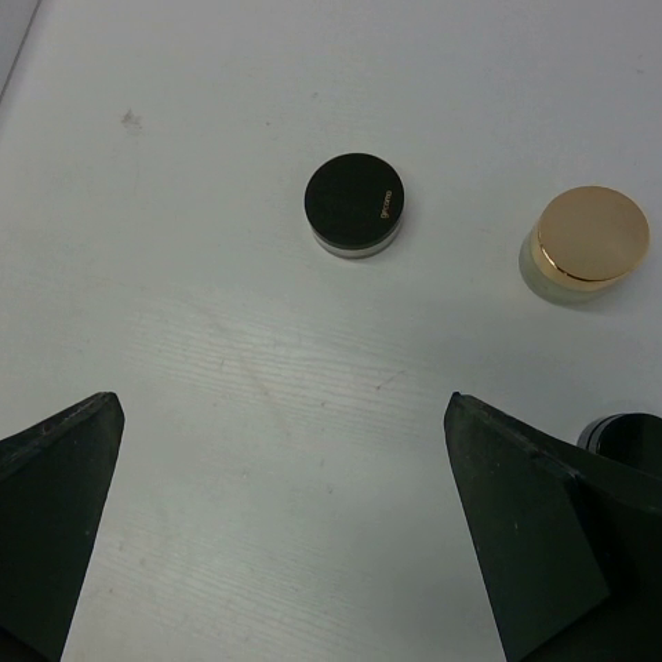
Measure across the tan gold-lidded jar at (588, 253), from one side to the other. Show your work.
Actual span ≈ 5.3 cm
Opposite edges: (553, 201), (610, 286)
Apparent span = √((610 - 553)² + (286 - 201)²) = 102 px
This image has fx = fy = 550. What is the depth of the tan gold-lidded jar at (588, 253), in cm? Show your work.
Distance = focal length × actual span / apparent span = 550 × 5.3 / 102 = 28.6 cm
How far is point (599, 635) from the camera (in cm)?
7.5
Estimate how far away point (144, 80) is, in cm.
41.2
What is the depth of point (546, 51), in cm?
35.7
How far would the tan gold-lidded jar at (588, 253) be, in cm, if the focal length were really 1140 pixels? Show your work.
Distance = focal length × actual span / apparent span = 1140 × 5.3 / 102 = 59.2 cm
